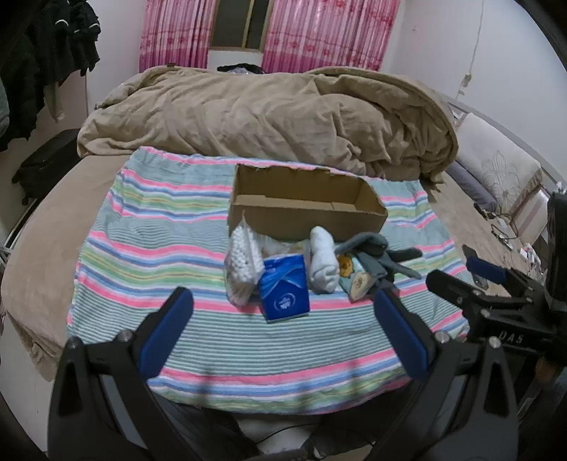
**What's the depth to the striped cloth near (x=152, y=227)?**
307 mm from the camera.

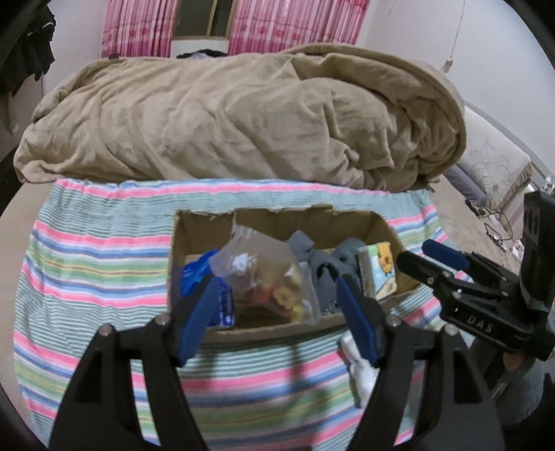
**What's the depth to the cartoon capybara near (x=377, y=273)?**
212 mm from the camera.

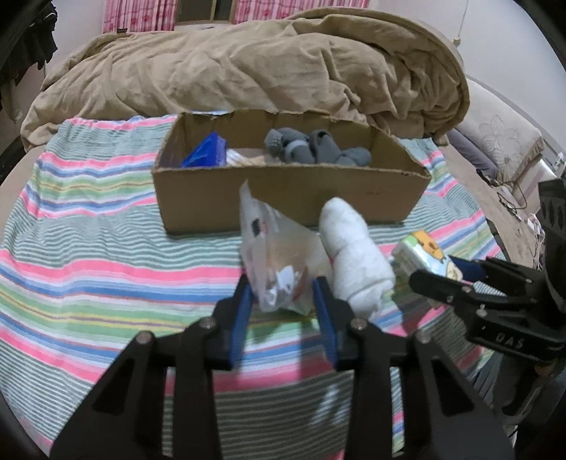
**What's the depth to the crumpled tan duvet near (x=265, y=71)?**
305 mm from the camera.

